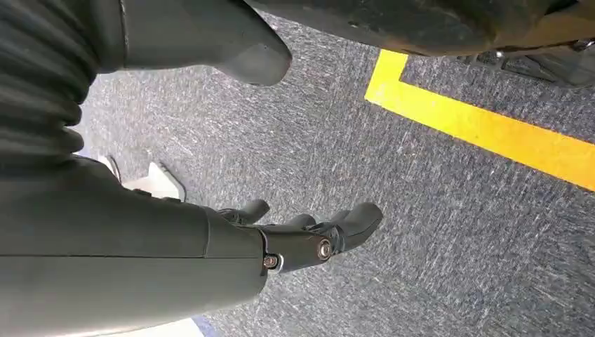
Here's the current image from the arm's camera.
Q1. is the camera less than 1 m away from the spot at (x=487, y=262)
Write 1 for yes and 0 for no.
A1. 1

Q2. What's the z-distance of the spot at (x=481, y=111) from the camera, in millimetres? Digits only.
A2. 549

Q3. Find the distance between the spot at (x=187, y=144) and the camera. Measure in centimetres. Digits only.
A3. 126.0

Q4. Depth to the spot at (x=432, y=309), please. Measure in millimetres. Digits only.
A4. 649

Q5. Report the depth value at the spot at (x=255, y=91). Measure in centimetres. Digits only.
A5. 95.3

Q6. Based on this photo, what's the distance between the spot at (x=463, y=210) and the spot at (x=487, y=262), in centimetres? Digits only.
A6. 10.4

